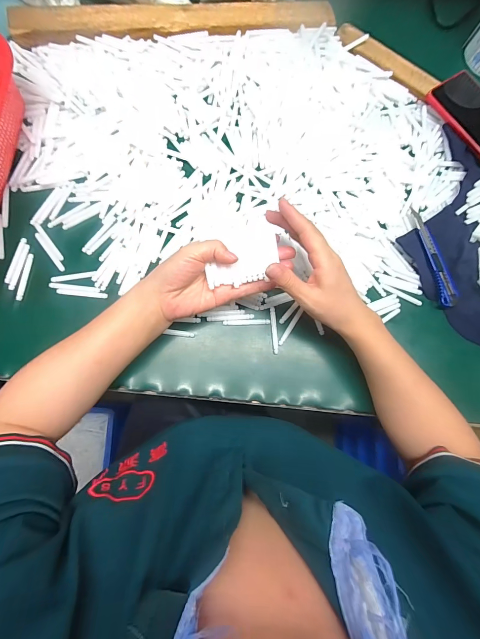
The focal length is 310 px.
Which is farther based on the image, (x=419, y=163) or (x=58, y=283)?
(x=419, y=163)

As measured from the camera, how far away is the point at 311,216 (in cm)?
41.1

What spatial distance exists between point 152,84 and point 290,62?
0.641 ft

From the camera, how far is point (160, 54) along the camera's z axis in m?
0.431

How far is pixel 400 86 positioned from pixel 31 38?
1.699ft

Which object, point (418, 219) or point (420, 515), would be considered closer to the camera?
point (420, 515)

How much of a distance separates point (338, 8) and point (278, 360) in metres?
0.569

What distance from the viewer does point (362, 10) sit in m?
0.493

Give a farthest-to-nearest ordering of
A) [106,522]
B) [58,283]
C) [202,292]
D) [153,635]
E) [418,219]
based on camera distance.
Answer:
1. [418,219]
2. [58,283]
3. [202,292]
4. [106,522]
5. [153,635]

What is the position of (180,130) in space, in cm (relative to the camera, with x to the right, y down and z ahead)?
(-8.1, -25.9, 41.9)

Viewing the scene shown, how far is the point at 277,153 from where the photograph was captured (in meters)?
0.423

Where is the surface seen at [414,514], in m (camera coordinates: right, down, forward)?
(0.128, 0.143, 0.225)

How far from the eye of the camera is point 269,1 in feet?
1.457

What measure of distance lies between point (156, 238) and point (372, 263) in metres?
0.284

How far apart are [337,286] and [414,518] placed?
19.9 cm

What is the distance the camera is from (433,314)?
40.7 cm

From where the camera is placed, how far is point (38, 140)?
39.6 centimetres

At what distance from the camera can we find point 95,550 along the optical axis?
18.8cm

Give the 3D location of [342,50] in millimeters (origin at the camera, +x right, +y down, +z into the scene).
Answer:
(150, -394, 447)

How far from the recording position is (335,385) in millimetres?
384

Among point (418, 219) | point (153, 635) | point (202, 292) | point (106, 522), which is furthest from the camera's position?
point (418, 219)

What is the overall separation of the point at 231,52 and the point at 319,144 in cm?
18.7

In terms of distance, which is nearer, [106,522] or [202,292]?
[106,522]
